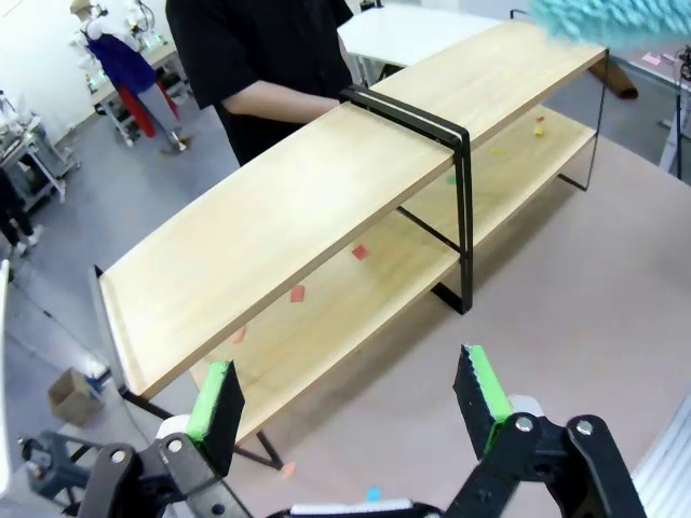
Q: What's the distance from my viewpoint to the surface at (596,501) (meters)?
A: 0.07 meters
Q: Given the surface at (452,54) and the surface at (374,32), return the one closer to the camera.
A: The surface at (452,54)
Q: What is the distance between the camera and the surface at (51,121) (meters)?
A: 4.14 meters
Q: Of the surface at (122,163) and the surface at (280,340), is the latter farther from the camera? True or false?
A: False
